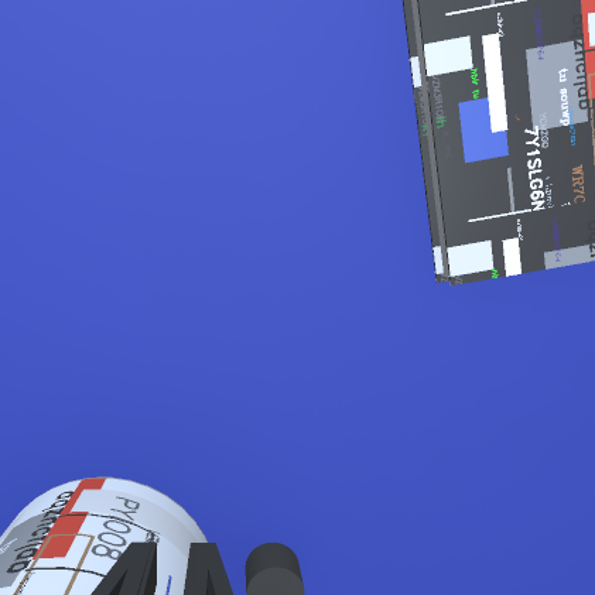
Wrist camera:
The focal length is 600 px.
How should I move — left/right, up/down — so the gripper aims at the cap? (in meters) right 0.023 m and down 0.033 m
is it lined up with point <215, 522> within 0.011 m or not no
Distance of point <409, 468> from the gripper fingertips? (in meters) 0.091 m
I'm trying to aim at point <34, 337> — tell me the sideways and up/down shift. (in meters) left 0.045 m and up 0.034 m
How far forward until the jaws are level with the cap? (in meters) 0.052 m
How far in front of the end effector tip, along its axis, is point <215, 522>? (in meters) 0.066 m
